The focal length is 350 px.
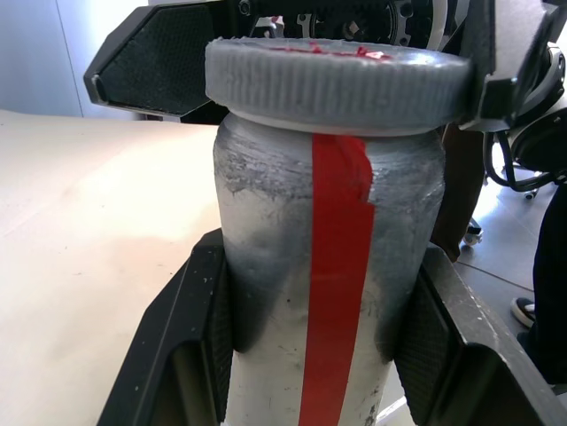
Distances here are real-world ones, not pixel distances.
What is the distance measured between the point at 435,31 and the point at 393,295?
0.088 m

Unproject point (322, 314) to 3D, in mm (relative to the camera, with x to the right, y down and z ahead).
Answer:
(7, 19, 66)

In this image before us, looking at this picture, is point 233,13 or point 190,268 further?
point 233,13

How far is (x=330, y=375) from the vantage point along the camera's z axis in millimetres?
74

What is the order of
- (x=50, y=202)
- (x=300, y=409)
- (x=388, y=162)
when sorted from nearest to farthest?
(x=388, y=162) < (x=300, y=409) < (x=50, y=202)

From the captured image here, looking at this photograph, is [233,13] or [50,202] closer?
[233,13]

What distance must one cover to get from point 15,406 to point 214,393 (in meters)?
0.191

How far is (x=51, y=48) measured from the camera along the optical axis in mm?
819

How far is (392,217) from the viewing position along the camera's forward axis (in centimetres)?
5.8

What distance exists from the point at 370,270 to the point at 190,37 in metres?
0.070

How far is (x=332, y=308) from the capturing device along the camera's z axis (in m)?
0.065

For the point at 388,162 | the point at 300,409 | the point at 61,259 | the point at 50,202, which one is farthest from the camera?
the point at 50,202

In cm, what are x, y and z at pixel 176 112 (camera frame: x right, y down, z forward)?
(-2.7, -2.6, 9.0)

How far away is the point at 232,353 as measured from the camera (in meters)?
0.081

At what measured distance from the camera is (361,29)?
0.374 feet

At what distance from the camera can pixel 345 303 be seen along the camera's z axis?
6.5cm

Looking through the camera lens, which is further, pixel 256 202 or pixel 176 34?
pixel 176 34

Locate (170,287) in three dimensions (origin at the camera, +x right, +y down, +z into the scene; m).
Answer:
(-0.022, 0.015, 0.068)

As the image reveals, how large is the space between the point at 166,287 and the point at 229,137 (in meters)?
0.032

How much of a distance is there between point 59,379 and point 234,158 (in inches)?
8.33

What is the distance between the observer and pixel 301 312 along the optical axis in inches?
2.61

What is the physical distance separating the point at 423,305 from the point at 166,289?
0.164 ft

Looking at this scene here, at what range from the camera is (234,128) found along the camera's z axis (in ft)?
0.204
